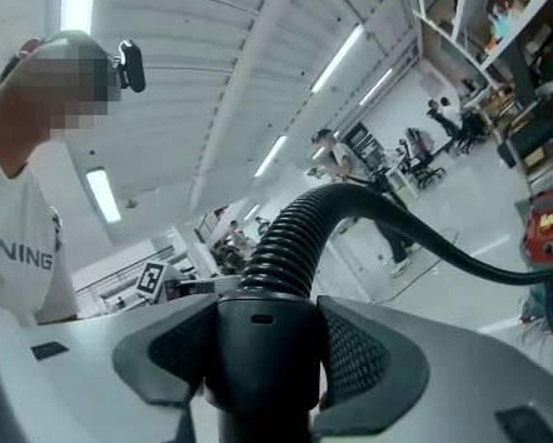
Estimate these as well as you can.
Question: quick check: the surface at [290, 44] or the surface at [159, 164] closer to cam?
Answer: The surface at [290, 44]

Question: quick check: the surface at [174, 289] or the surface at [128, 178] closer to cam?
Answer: The surface at [174, 289]

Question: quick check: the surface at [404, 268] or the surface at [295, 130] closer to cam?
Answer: The surface at [404, 268]

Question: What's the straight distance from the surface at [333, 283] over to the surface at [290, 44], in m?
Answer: ~3.48m

